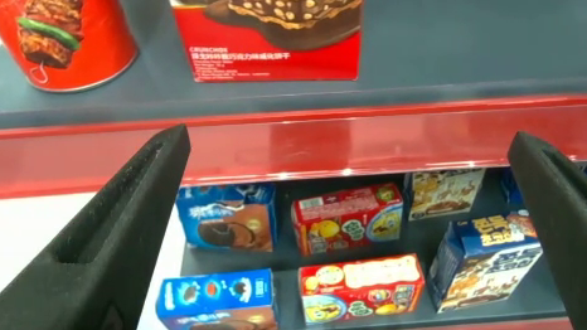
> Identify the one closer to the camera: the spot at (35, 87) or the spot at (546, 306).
the spot at (35, 87)
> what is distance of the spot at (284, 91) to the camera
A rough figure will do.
approx. 22 cm
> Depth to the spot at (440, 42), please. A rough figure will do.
approx. 24 cm
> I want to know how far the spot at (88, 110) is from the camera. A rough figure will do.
approx. 23 cm
